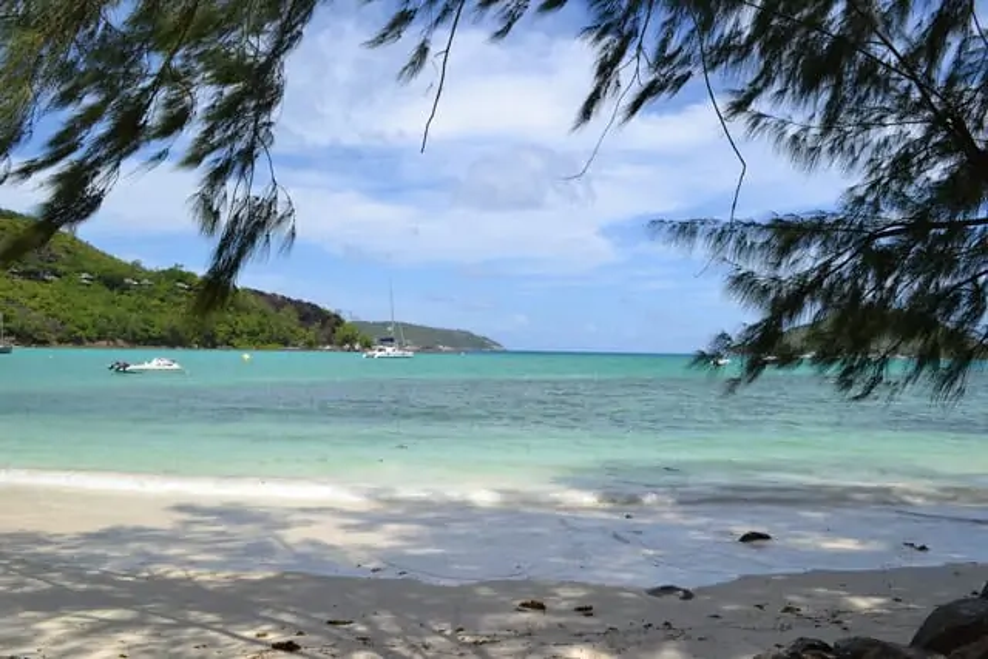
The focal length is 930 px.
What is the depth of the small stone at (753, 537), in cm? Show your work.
Edges: (738, 538), (772, 538)
Actual span: about 27.3 cm
Apparent span = 772 - 738 = 34 px
Distance from the camera = focal length * actual span / apparent span = 930 * 27.3 / 34 = 746.7 cm
